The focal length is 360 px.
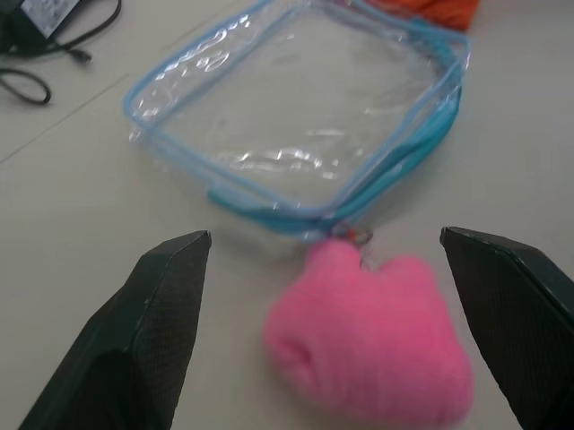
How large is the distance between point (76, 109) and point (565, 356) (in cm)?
38.4

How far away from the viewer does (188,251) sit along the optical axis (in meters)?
0.083

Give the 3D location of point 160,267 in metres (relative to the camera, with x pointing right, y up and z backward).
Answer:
(-0.025, -0.010, -0.070)

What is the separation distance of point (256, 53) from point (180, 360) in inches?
12.74

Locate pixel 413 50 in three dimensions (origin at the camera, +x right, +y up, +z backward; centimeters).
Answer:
(11.6, 15.3, -32.1)

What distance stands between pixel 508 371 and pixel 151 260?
7.6cm

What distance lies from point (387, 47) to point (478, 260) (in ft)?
0.997

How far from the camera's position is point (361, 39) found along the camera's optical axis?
0.339 meters

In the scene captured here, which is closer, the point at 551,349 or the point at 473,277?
the point at 551,349

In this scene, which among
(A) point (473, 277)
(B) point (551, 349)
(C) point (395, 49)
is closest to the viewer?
(B) point (551, 349)

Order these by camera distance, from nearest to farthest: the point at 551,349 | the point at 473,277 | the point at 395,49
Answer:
the point at 551,349
the point at 473,277
the point at 395,49

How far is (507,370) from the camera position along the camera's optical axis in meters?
0.071

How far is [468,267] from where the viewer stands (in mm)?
87

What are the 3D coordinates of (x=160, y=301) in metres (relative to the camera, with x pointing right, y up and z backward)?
(-0.023, -0.016, -0.065)

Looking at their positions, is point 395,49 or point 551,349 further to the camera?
point 395,49

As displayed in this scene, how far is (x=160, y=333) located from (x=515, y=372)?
69 mm

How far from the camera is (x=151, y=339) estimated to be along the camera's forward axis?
0.060m

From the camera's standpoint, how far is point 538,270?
0.066 m

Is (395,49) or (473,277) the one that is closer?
(473,277)

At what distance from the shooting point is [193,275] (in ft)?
0.280

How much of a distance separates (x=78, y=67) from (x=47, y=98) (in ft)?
0.174

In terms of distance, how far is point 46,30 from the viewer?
1.223ft

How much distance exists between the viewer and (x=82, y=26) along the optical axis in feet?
1.281
